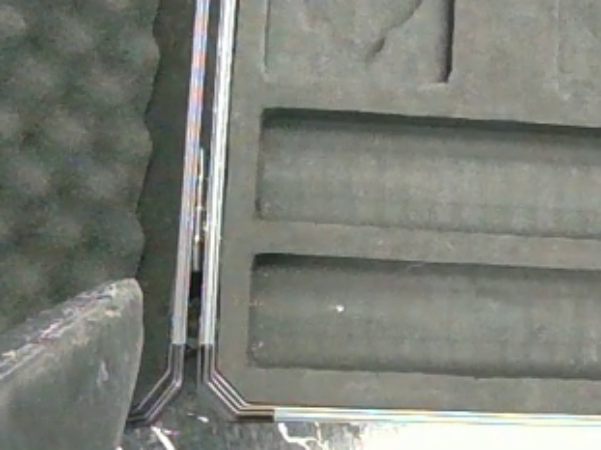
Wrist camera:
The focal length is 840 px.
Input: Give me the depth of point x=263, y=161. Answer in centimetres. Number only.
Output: 31.7
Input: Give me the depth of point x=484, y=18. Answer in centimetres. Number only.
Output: 29.8
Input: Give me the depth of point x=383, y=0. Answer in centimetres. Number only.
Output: 32.0
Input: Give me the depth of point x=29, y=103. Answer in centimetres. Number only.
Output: 27.4
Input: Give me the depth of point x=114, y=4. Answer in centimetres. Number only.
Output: 29.0
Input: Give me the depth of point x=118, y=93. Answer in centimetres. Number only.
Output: 29.2
